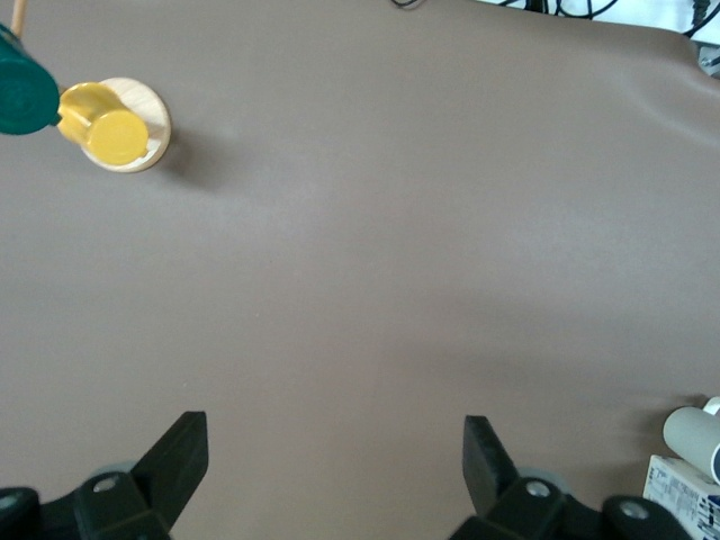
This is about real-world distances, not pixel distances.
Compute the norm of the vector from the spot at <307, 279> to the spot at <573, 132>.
around 44.3 centimetres
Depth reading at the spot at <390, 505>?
around 66.8 centimetres
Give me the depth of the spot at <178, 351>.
around 64.8 centimetres
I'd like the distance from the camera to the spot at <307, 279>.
around 64.2 centimetres
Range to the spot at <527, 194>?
around 63.7 centimetres
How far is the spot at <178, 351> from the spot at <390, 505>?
around 40.0 centimetres
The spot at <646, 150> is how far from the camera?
around 63.4 centimetres
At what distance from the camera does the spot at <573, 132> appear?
around 63.1 centimetres
